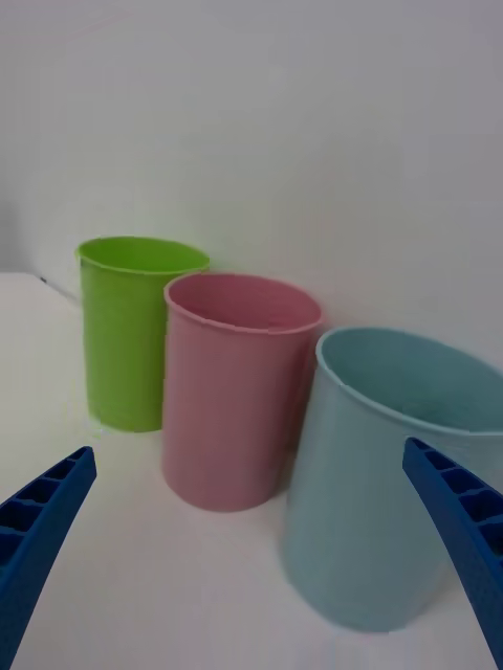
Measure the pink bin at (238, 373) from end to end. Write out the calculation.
Actual size ≈ 26.5 cm
Opposite edges: (240, 509), (243, 276)
Apparent size = √((243 - 240)² + (509 - 276)²) = 233 px
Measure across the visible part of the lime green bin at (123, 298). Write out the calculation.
Actual size ≈ 25.8 cm
Opposite edges: (95, 417), (148, 237)
Apparent size = √((148 - 95)² + (417 - 237)²) = 188 px
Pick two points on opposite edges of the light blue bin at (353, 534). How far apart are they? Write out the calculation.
Actual size ≈ 26.3 cm
Opposite edges: (367, 630), (422, 337)
Apparent size = √((422 - 367)² + (630 - 337)²) = 298 px
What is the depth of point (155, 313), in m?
0.470
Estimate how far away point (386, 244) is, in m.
0.411
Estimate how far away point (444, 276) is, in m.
0.382
